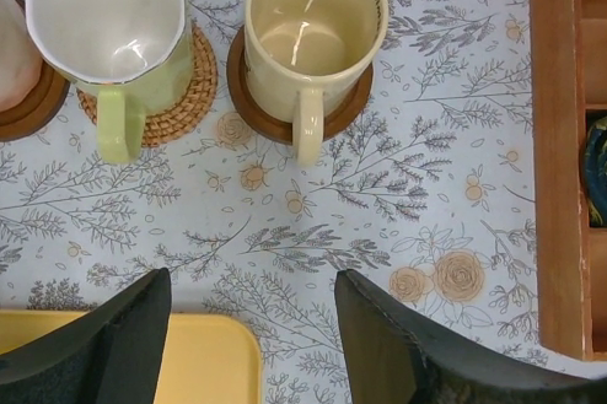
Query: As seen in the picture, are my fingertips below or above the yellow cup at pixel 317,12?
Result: Below.
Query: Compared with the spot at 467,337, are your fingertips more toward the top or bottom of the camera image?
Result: Top.
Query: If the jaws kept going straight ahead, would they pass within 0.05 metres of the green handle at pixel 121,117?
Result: no
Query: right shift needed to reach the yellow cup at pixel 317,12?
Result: yes
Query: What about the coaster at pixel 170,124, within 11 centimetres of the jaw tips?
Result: no
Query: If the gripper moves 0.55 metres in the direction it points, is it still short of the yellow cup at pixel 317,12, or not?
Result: no
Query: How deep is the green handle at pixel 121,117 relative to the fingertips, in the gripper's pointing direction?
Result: About 12.6 centimetres.
